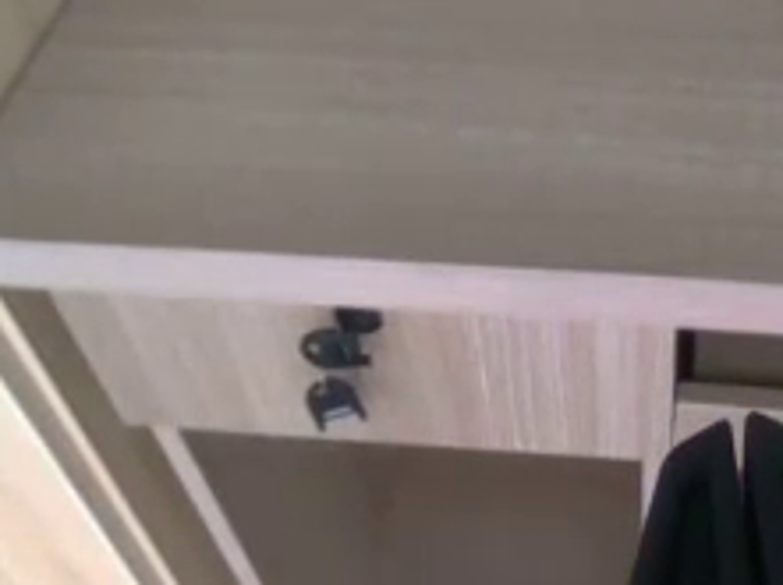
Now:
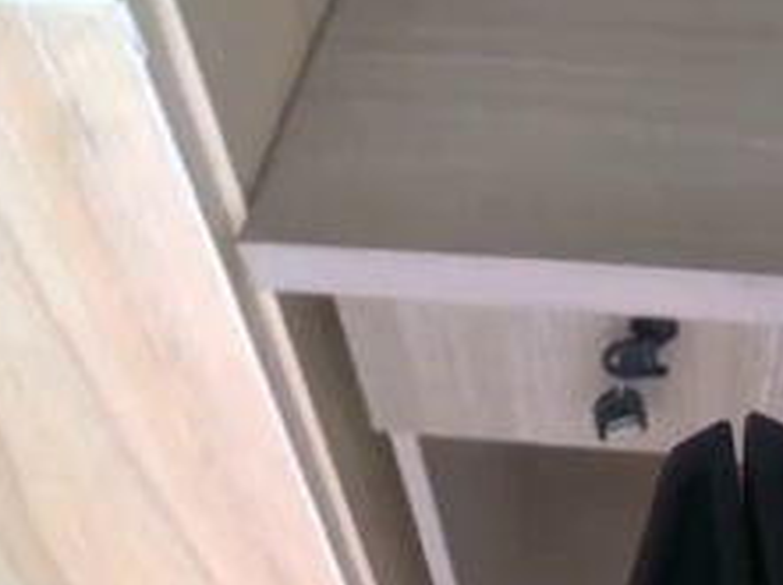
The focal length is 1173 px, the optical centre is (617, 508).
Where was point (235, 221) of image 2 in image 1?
out of view
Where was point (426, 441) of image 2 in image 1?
[188, 435]
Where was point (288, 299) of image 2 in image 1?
[9, 294]
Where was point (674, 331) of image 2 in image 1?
[378, 321]
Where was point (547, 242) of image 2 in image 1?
[229, 232]
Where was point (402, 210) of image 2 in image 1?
[93, 202]
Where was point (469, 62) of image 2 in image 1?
[189, 56]
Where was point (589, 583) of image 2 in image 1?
[441, 579]
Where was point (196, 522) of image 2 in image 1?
out of view
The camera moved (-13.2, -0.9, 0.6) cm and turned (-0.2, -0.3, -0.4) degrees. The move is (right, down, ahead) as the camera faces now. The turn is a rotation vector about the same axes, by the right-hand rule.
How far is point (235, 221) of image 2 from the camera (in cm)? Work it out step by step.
Match in image 1: out of view, so can't triangulate
Depth by eye ≈ 50.3 cm
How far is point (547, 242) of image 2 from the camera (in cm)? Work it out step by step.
Match in image 1: (229, 232)
Lens distortion: small
With the camera's turn undone = (229, 232) rotated by (0.2, 0.3, 0.4) degrees = (237, 225)
Shift in x = 237 − 547 = -310 px
Pixels from centre = 237 − 617 = -380 px
Depth = (focal length × move right − pixels from centre × move ahead) / shift = (1173 × (-13.2) − (-380) × 0.6) / (-310) = (-15483.6 − (-228)) / (-310) = -15255.6 / (-310) = 49.2 cm
